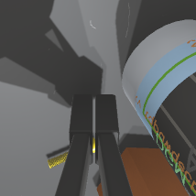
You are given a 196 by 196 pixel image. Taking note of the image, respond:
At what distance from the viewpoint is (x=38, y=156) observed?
0.526 ft

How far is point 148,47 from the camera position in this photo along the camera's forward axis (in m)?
0.126

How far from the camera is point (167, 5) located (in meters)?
0.120

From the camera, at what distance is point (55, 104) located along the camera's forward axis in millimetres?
138

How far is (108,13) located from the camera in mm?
112

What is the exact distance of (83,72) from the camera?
0.130 m
